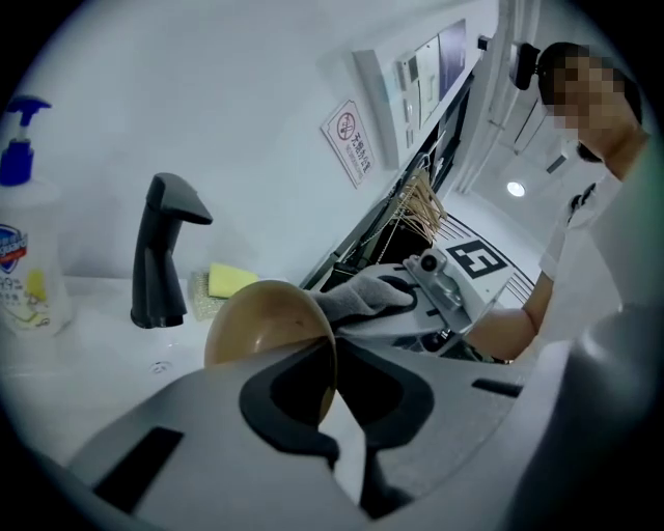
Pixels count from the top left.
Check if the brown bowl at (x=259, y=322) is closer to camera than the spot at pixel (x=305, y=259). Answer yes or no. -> Yes.
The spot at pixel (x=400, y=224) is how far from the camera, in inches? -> 47.2 in.
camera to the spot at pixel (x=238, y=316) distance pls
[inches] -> 5.0 in.
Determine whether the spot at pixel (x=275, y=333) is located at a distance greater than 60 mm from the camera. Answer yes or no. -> Yes.
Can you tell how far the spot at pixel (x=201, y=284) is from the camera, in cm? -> 21.6 cm.
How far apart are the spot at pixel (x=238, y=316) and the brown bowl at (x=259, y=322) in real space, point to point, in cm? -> 2.1 cm.
